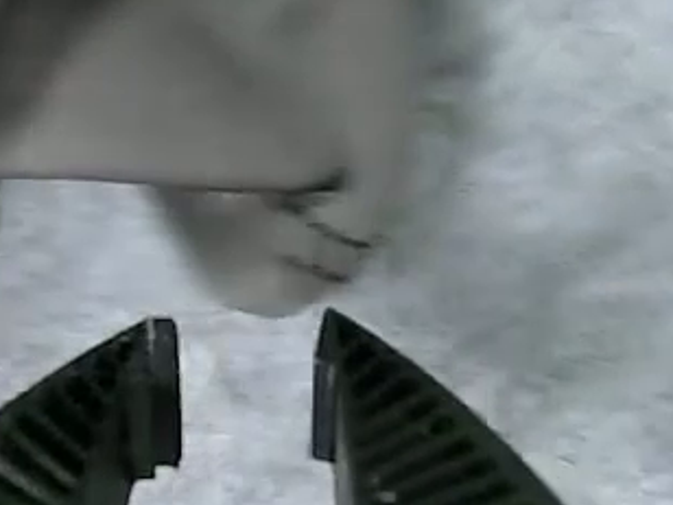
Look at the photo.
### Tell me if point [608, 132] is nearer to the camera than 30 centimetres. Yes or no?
yes

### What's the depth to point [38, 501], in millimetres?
Point [38, 501] sits about 95 millimetres away.

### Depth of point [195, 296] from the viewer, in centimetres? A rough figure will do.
Roughly 18 centimetres from the viewpoint.

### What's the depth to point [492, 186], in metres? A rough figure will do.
0.18 metres, roughly.

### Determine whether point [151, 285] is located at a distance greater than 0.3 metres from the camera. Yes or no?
no

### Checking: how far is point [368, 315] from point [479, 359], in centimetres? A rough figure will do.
I get 2 centimetres.

